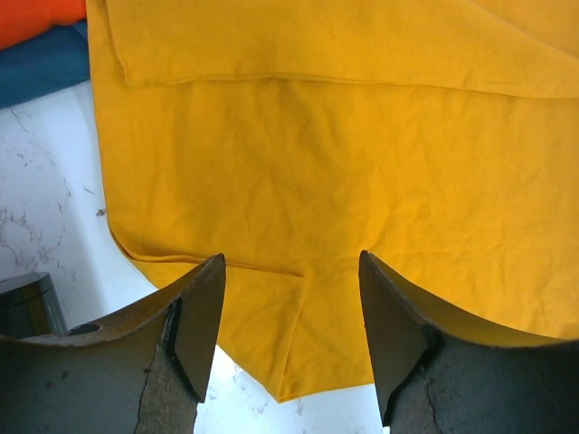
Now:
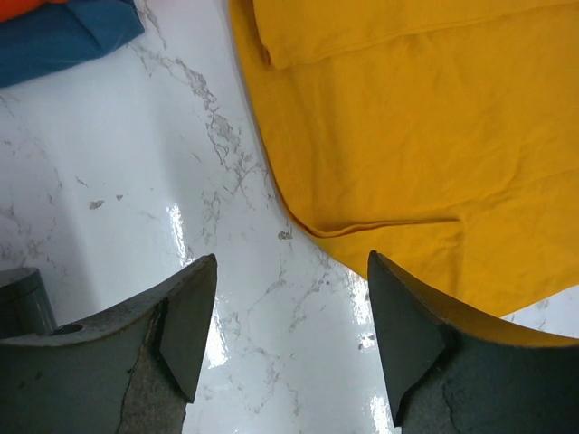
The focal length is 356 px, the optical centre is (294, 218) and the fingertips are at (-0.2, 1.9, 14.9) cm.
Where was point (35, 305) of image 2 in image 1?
[47, 307]
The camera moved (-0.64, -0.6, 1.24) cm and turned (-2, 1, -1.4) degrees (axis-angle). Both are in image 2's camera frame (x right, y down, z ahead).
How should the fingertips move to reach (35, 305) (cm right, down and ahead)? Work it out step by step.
Match in image 1: (47, 307)
Lens distortion: small
Without the rotation = (47, 307) rotated by (2, -1, 1.4) degrees = (38, 289)
Disparity in y = 289 - 305 = -16 px
Pixels from centre = 289 - 218 = 71 px
Depth = (focal length * move down - pixels from centre * move ahead) / disparity = (356 * (-0.6) - 71 * 1.24) / (-16) = (-213.6 - 88.04) / (-16) = -301.64 / (-16) = 18.9 cm
Right of the camera ≈ -14.0 cm
Down from the camera ≈ 4.7 cm
From the fingertips = (right, down, depth) - fingertips = (-14.0, 4.7, 18.9) - (-0.2, 1.9, 14.9) = (-13.8, 2.8, 4.0) cm
If I closed now, would that point be between the fingertips? no
